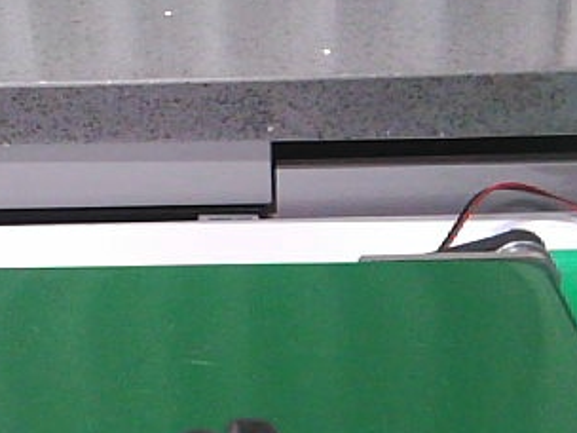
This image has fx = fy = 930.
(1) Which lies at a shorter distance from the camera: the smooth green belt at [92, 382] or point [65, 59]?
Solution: smooth green belt at [92, 382]
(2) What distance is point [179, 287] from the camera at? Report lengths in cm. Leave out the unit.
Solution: 37.6
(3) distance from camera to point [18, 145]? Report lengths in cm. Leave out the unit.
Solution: 55.8
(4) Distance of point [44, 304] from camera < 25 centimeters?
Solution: no
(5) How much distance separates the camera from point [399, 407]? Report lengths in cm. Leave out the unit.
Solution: 30.5
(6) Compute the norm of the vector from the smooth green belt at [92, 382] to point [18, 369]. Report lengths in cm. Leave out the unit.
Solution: 3.0
